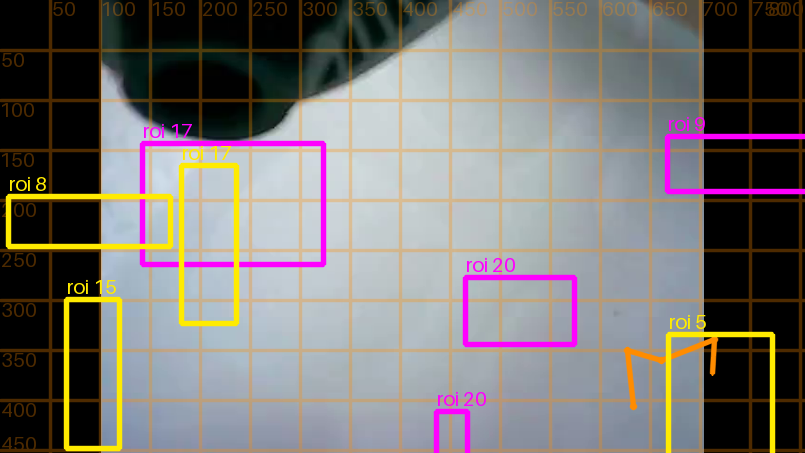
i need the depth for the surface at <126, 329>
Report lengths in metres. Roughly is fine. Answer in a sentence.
The depth is 0.24 m.
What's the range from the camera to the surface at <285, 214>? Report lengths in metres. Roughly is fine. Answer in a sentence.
The camera is 0.23 m from the surface at <285, 214>.
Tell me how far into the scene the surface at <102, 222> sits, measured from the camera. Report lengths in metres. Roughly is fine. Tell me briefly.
Depth: 0.23 m.
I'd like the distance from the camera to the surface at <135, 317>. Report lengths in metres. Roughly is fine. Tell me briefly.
Depth: 0.24 m.
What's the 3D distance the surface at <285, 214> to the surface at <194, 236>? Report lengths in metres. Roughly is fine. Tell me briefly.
Approximately 0.05 m.
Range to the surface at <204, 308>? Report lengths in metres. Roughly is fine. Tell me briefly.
About 0.24 m.
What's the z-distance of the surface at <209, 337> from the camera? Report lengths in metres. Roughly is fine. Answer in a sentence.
The depth is 0.24 m.
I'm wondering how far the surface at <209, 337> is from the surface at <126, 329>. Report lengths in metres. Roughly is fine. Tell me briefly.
roughly 0.05 m
